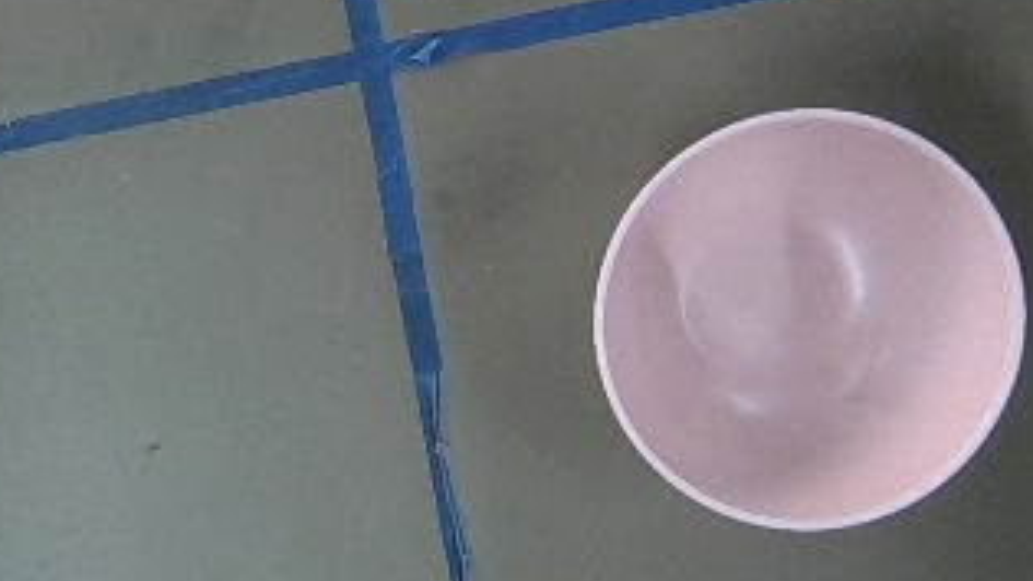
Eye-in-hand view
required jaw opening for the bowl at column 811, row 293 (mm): 118
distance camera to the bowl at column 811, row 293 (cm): 46.5
